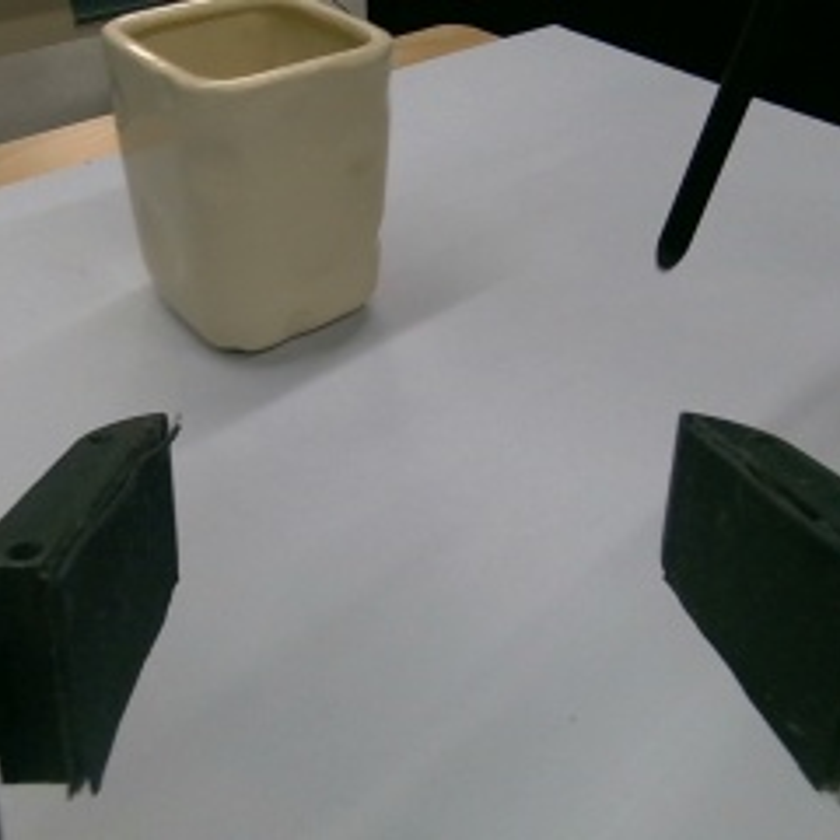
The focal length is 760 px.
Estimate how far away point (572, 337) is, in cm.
31.4
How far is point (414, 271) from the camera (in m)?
0.347
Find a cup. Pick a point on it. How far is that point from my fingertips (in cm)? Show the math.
Where the fingertips would meet: pixel (408, 470), depth ≈ 11.4 cm
Cup: pixel (253, 208), depth ≈ 25.1 cm
Forward = object depth - fingertip depth = 25.1 - 11.4 = 13.7 cm
Right of the fingertips ≈ -3.9 cm
Down from the fingertips ≈ -7.8 cm
Distance = √(forward² + right² + down²) = √(13.7² + (-3.9)² + (-7.8)²) = 16.2 cm
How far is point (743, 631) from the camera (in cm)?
8.5
